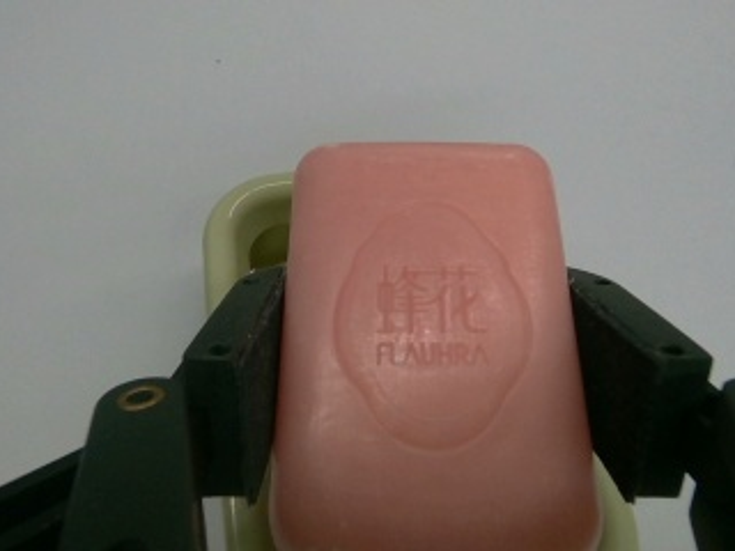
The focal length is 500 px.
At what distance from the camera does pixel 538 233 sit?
0.080 meters

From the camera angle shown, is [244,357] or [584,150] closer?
[244,357]

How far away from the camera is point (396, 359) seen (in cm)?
7.2

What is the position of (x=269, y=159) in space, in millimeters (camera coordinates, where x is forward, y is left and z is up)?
(186, 36, 43)

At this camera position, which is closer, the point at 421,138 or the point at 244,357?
the point at 244,357

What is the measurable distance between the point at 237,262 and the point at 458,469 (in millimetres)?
88

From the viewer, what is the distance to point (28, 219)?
17.1cm

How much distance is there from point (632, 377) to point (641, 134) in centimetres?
16.5

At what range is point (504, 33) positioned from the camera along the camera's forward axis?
0.223 m

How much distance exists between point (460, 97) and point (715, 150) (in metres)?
0.103

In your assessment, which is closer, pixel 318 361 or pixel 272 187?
pixel 318 361

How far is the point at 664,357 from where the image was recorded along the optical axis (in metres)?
0.064

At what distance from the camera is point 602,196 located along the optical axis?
0.603 ft

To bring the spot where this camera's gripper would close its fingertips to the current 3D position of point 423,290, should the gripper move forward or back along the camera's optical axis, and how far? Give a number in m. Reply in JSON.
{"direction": "back", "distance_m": 0.039}

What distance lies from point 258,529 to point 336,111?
0.158m

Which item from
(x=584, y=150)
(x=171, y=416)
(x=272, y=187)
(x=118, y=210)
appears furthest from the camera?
(x=584, y=150)

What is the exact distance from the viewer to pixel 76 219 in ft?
0.562

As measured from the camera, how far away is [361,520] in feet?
0.215

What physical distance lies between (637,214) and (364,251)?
14.4cm

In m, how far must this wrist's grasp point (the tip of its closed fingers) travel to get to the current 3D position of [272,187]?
0.056

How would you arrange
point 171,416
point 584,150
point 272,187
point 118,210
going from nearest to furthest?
point 171,416 → point 272,187 → point 118,210 → point 584,150

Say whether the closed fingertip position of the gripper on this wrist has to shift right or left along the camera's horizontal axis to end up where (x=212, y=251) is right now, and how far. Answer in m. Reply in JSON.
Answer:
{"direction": "left", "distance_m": 0.051}

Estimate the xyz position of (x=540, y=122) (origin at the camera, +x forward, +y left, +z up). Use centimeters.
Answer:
(19.9, -6.9, 6.1)

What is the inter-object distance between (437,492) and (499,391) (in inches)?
0.64

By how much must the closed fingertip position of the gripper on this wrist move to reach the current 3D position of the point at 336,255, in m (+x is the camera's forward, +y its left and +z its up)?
(-0.036, 0.014, 0.011)

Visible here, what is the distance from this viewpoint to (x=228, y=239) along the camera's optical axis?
13.4cm

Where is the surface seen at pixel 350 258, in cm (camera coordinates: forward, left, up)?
(7.7, 0.3, 0.3)
